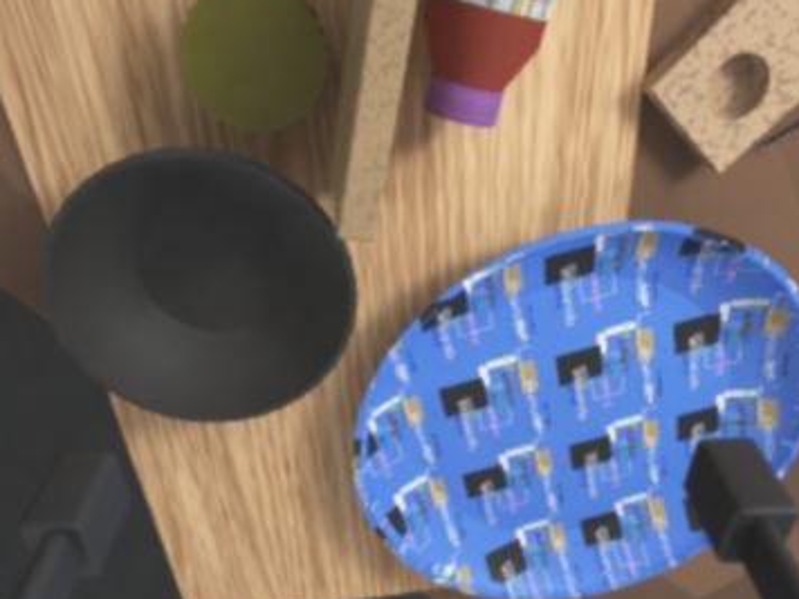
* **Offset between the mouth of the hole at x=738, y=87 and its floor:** 1.1 centimetres
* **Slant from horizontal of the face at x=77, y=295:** 59 degrees
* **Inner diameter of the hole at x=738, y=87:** 2.8 centimetres
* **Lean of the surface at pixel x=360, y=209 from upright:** 90 degrees
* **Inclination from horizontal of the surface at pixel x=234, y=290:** 0 degrees
